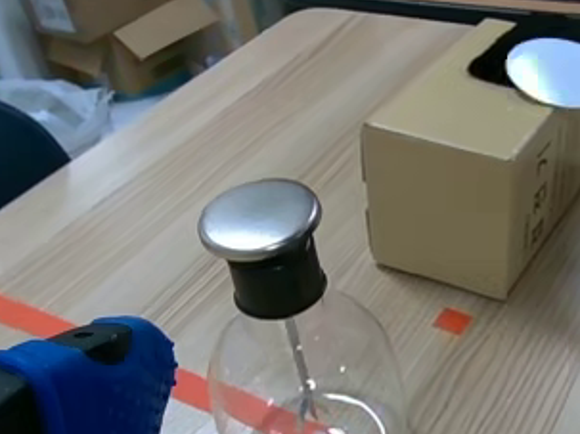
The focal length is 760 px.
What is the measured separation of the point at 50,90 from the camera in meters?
2.248

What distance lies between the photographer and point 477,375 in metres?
0.416

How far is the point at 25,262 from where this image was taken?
58.1cm

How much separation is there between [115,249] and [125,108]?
1889 millimetres

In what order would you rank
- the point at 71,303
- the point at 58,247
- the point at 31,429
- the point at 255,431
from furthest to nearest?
the point at 58,247, the point at 71,303, the point at 255,431, the point at 31,429

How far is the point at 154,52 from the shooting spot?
2335 millimetres

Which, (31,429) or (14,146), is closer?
(31,429)

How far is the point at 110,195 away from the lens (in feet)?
2.099

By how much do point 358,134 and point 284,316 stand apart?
36.8 cm

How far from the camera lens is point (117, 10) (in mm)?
2338

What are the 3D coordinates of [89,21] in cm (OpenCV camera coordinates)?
(-55.1, -53.5, 228.1)

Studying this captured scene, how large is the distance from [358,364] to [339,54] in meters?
0.521

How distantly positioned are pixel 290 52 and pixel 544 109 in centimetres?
42.8

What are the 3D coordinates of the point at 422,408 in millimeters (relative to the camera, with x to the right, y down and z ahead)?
(73, 106, 404)

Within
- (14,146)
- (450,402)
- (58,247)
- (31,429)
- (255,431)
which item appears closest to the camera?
(31,429)

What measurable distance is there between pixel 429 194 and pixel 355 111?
0.856 feet

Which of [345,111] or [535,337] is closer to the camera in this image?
[535,337]

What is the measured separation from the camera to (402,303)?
0.477 meters

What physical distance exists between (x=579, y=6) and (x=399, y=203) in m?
0.473

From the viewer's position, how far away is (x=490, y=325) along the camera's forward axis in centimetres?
44.8

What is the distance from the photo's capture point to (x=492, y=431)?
1.253 feet

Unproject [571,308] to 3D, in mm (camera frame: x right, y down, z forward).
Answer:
(174, 56, 446)

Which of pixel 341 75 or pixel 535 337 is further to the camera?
pixel 341 75
